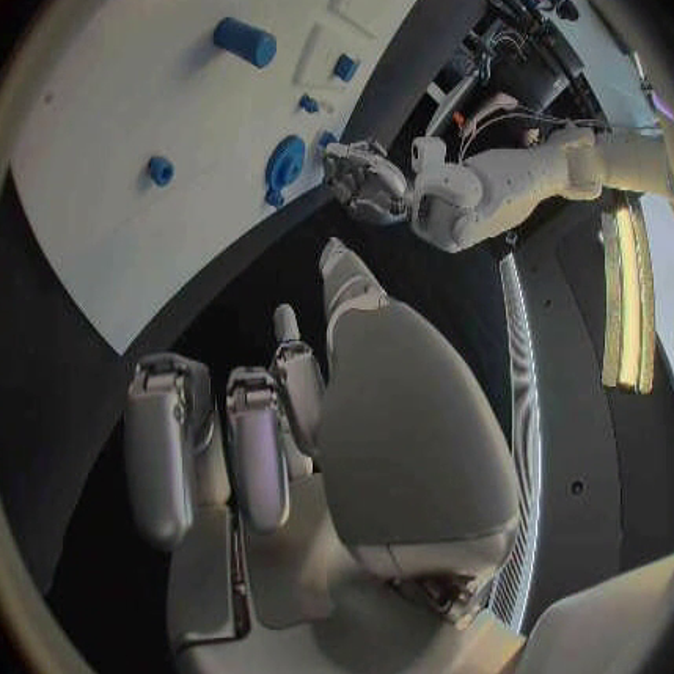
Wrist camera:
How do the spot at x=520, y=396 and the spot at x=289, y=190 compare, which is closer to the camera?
The spot at x=289, y=190 is closer.
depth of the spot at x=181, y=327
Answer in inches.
Roughly 10.3 inches.
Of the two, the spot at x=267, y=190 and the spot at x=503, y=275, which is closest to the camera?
That would be the spot at x=267, y=190.
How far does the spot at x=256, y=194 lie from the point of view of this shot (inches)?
The depth is 9.1 inches.
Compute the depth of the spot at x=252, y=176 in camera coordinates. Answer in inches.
7.9 inches or so.
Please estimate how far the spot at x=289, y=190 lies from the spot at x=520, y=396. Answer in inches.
It's about 73.8 inches.
